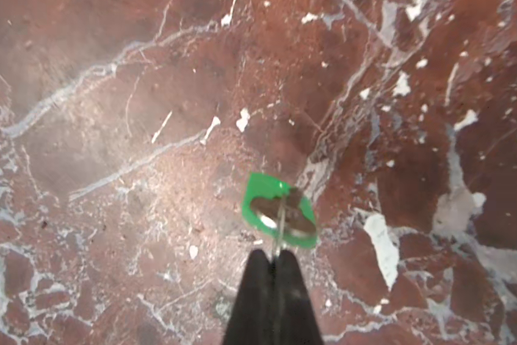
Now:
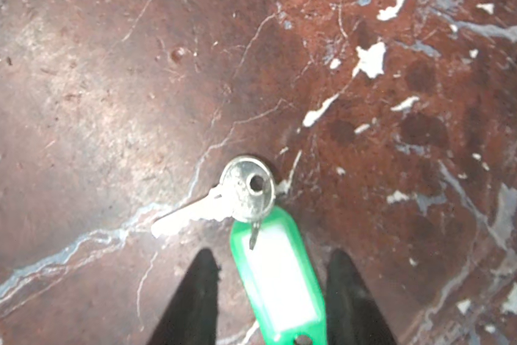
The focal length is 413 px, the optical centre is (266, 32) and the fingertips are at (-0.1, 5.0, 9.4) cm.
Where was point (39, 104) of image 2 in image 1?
out of view
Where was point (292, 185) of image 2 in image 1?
[233, 18]
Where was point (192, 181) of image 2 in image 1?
[161, 23]
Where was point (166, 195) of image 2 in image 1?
[143, 34]
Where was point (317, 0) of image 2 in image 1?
out of view
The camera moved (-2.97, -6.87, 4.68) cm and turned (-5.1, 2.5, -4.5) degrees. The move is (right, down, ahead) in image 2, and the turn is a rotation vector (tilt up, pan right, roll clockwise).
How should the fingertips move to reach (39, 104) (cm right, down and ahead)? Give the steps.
Same point in image 1: out of view, so can't triangulate
Depth by eye ≈ 13.5 cm
Right of the camera ≈ -7.4 cm
Down from the camera ≈ 2.2 cm
Offset = (right, down, depth) - fingertips = (-7.4, 2.2, 13.5) - (-0.1, 5.0, 9.4) = (-7.3, -2.8, 4.1) cm
Between the fingers? no
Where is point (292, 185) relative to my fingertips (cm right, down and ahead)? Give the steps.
Same point in image 1: (233, 18)
Lens distortion: small
Without the rotation = (233, 18) rotated by (5.1, -2.5, 4.5) degrees = (217, -22)
Parallax in y = -22 - 185 = -207 px
Pixels from centre = -22 - 32 = -54 px
Depth = (focal length * move down - pixels from centre * move ahead) / parallax = (413 * (-6.87) - (-54) * 4.68) / (-207) = (-2837.31 - (-252.72)) / (-207) = -2584.59 / (-207) = 12.5 cm
Right of the camera ≈ 0.8 cm
Down from the camera ≈ 4.3 cm
Offset = (right, down, depth) - fingertips = (0.8, 4.3, 12.5) - (-0.1, 5.0, 9.4) = (0.9, -0.7, 3.1) cm
Between the fingers? no
